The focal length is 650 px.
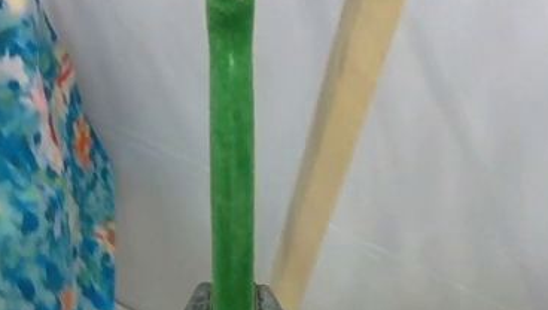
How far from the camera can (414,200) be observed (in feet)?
1.399

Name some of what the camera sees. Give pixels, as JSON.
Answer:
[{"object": "green hanger", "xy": [231, 161]}]

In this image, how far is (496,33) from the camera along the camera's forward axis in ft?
1.143

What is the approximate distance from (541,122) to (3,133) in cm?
28.9

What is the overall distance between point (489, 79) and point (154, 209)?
303 mm

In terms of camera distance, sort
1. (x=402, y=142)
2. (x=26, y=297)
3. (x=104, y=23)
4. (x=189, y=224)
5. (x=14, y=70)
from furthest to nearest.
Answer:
(x=189, y=224)
(x=104, y=23)
(x=402, y=142)
(x=14, y=70)
(x=26, y=297)

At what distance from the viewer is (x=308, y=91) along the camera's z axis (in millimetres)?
418

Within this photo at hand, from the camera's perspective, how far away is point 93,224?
1.637ft

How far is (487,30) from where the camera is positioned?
349 mm

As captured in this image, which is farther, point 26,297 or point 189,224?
point 189,224

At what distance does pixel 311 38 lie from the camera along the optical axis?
39.7 cm

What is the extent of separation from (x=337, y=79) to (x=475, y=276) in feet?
0.540

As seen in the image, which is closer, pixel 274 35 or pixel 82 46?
pixel 274 35

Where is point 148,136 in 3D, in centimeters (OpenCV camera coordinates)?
(-9.9, -1.4, 50.5)

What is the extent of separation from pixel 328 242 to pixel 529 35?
207 mm

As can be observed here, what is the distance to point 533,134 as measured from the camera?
368 mm

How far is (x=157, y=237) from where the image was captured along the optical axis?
57.1cm

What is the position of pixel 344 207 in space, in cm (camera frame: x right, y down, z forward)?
(4.9, 3.8, 45.6)
